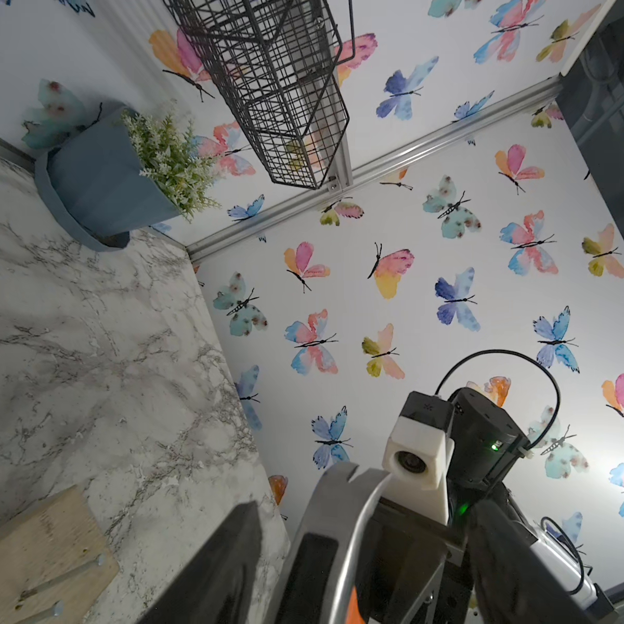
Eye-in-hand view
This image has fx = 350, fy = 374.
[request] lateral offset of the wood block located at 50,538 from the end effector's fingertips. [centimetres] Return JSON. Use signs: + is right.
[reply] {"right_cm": -22.4}
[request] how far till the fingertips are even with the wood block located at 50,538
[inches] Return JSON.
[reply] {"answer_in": 3.8}
